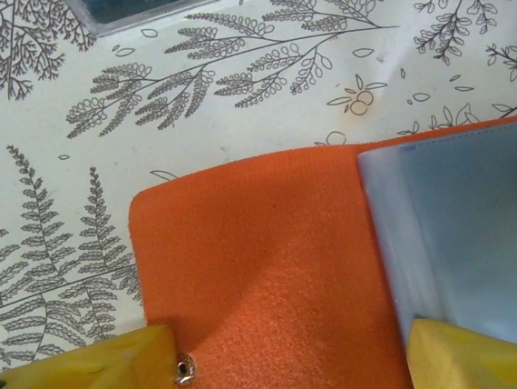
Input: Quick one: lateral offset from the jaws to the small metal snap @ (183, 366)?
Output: 29 millimetres left.
